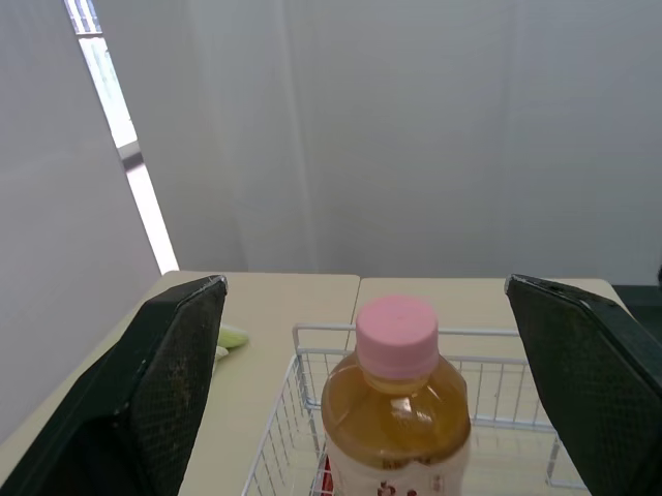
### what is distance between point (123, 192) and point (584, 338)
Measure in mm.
908 millimetres

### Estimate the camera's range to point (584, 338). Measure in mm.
70 millimetres

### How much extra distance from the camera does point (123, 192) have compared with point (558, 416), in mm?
752 millimetres

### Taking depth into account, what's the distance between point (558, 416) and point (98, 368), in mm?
84 millimetres

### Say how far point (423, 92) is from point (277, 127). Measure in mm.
316 millimetres

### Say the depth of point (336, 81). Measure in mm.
842 millimetres

